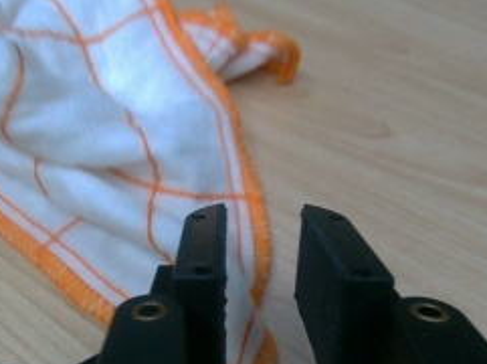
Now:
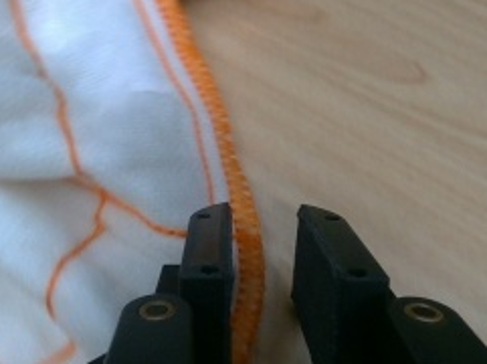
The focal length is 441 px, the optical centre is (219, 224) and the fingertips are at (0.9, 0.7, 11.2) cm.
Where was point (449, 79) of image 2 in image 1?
[408, 134]
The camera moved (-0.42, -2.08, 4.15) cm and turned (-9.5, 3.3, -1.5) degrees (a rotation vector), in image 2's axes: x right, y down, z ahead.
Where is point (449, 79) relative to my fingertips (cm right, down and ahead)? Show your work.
In image 1: (408, 134)
Lens distortion: small
With the camera's turn undone = (408, 134) rotated by (9.5, -3.3, 1.5) degrees = (390, 62)
Disparity in x = 390 - 449 = -59 px
Pixels from centre = 390 - 219 = 171 px
Depth = (focal length * move right - pixels from centre * move ahead) / disparity = (441 * (-0.42) - 171 * 4.15) / (-59) = (-185.22 - 709.65) / (-59) = -894.87 / (-59) = 15.2 cm
Right of the camera = (x - centre x) * depth / focal length = (449 - 219) * 15.2 / 441 = 7.9 cm
Down from the camera = (y - centre y) * depth / focal length = (79 - 224) * 15.2 / 441 = -5.0 cm
From the fingertips = (right, down, depth) - fingertips = (7.9, -5.0, 15.2) - (0.9, 0.7, 11.2) = (7.0, -5.7, 4.0) cm
Would closing now pinch that exact spot? no
